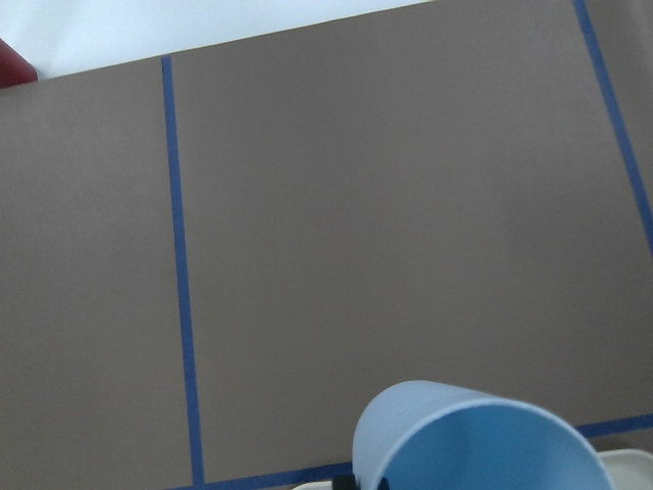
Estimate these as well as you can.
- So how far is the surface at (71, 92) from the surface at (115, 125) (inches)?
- 2.5 in
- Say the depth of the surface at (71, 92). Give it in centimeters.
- About 47.6 cm from the camera.
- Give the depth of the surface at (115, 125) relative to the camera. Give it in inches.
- About 18.3 in.
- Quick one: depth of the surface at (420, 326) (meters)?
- 0.402 m or so.
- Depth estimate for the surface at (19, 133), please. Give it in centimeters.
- I'd estimate 47.1 cm.
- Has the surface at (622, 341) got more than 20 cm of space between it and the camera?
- yep
